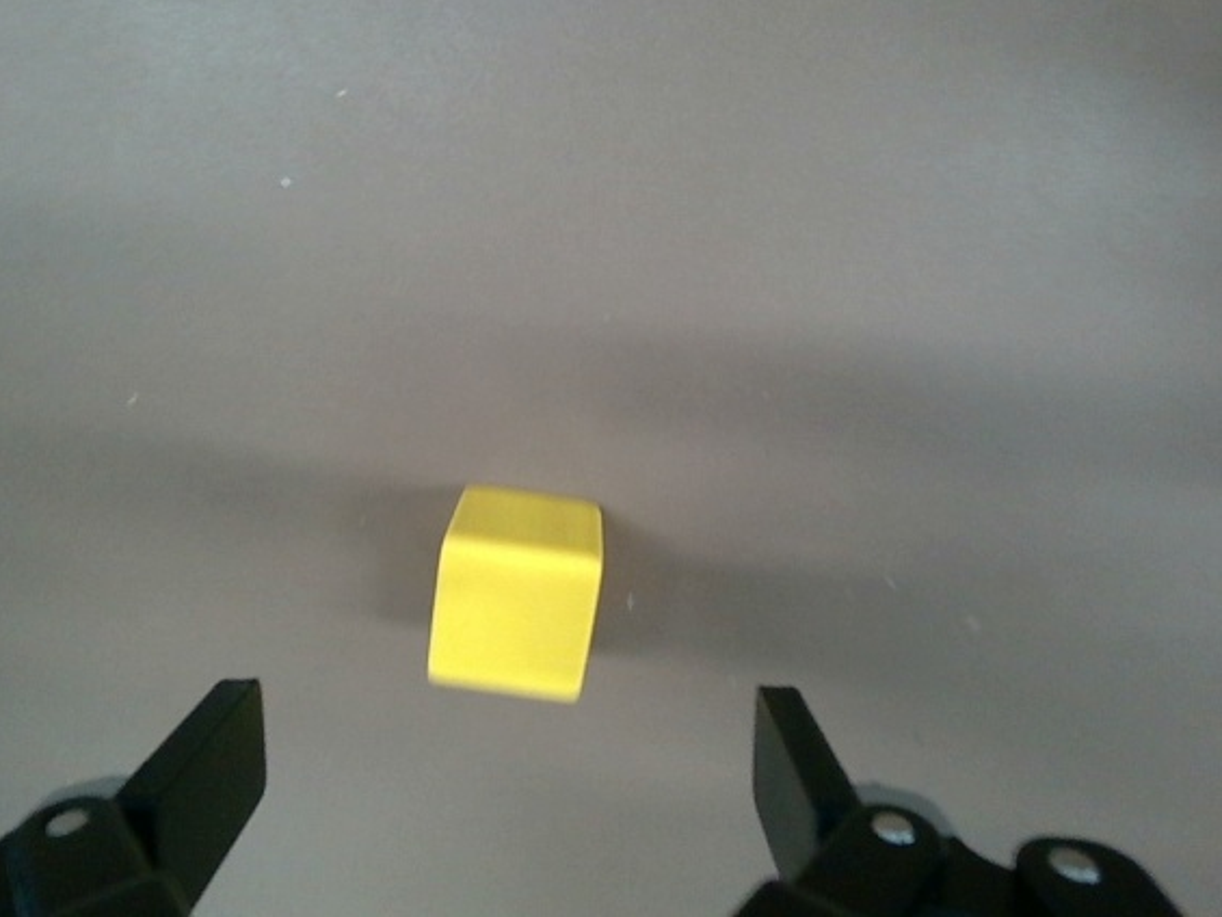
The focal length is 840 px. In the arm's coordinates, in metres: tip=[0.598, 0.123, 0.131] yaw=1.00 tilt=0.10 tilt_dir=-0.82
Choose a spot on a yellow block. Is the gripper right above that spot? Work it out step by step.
Yellow block: pixel (520, 565)
Where the gripper would land: (546, 492)
Gap right in the image ≈ -0.007 m
Gap up in the image ≈ -0.010 m
Image right, in the arm's axes = (cos(yaw), sin(yaw)) = (cos(1.00), sin(1.00)) = (0.540, 0.841)
Image up, in the arm's axes = (-sin(yaw), cos(yaw)) = (-0.841, 0.540)
Move = gap right × image right + gap up × image up = -0.007 × (0.540, 0.841) + (-0.010) × (-0.841, 0.540) = (0.005, -0.011) m
Target = tip + move = (0.598, 0.123) + (0.005, -0.011) = (0.603, 0.112) m
Length of the move = √(0.005² + (-0.011)²) = 0.012 m
Lined up (within 0.02 m)? 0.012 < 0.02, so yes
